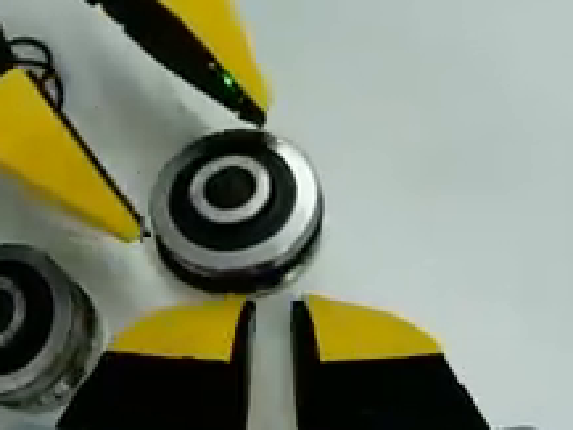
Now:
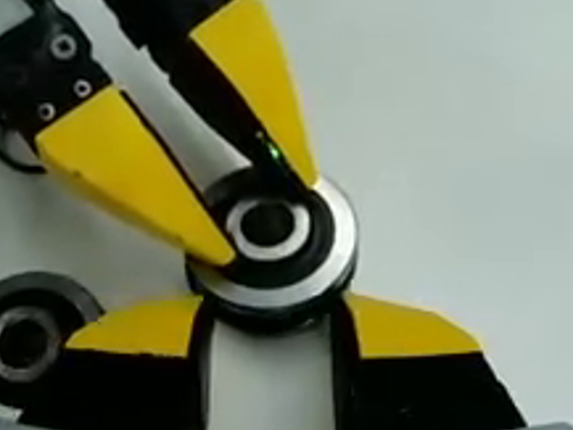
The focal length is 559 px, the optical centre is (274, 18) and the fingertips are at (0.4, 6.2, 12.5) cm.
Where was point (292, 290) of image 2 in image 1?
[255, 251]
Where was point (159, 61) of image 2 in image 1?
[113, 14]
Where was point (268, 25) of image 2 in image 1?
out of view
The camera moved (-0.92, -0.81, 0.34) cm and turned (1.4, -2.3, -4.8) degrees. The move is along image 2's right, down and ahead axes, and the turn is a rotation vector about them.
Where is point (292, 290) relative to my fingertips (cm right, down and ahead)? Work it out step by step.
Match in image 1: (255, 251)
Lens distortion: too large to triangulate
Depth ≈ 11.1 cm
Right of the camera ≈ 0.4 cm
Down from the camera ≈ 5.9 cm
From the fingertips = (right, down, depth) − fingertips = (0.4, 5.9, 11.1) − (0.4, 6.2, 12.5) = (0.0, -0.3, -1.4) cm
Between the fingers? yes
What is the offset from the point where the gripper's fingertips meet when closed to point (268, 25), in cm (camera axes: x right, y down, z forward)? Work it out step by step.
Match in image 1: out of view, so can't triangulate
Depth ≈ 13.1 cm
Right of the camera = (x − centre x) × depth / focal length = (268 − 274) × 13.1 / 559 = -0.1 cm
Down from the camera = (y − centre y) × depth / focal length = (25 − 18) × 13.1 / 559 = 0.2 cm
From the fingertips = (right, down, depth) − fingertips = (-0.1, 0.2, 13.1) − (0.4, 6.2, 12.5) = (-0.5, -6.0, 0.6) cm
Between the fingers? no
